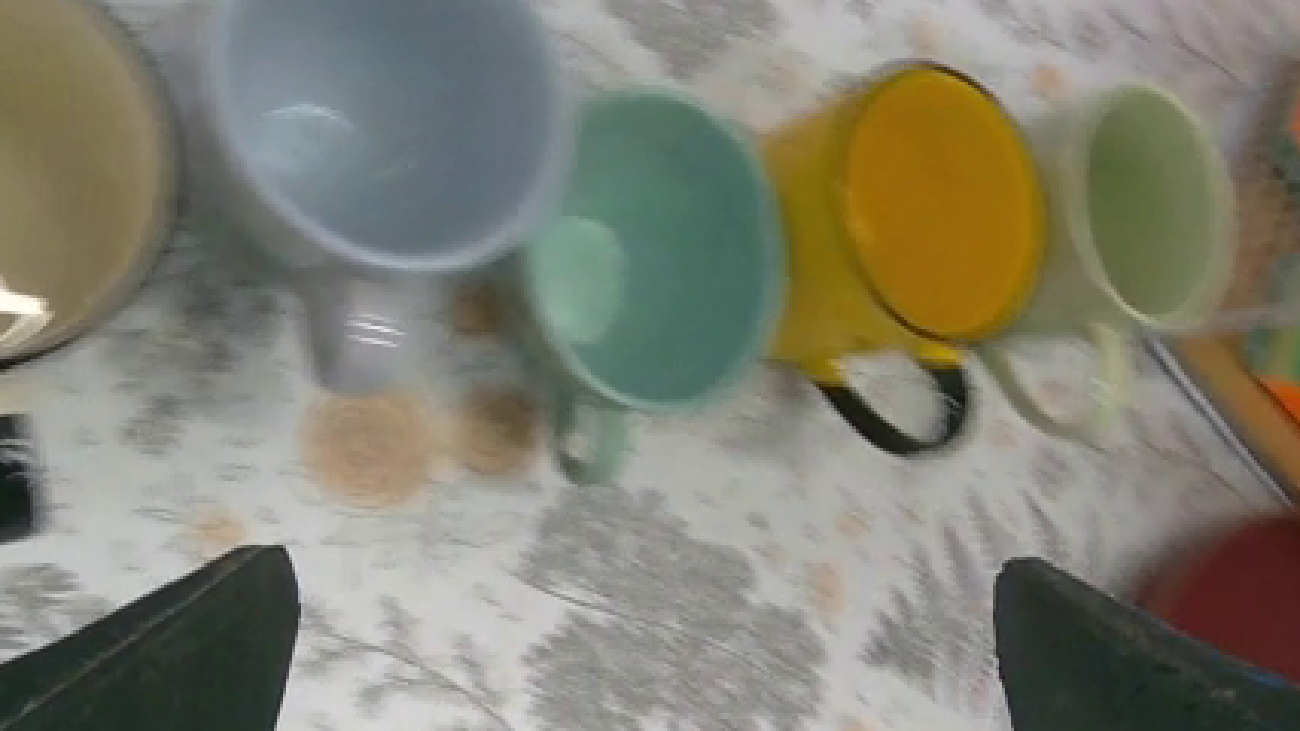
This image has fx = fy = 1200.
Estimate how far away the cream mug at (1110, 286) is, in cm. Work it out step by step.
Real size ~ 12.7 cm
Opposite edges: (1076, 435), (1157, 88)
Size in the image = sqrt((1157 - 1076)**2 + (435 - 88)**2) = 356 px
Depth = focal length * real size / size in the image = 1200 * 12.7 / 356 = 42.8 cm
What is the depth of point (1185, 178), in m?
0.442
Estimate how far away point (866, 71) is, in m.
0.470
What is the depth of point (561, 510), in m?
0.390
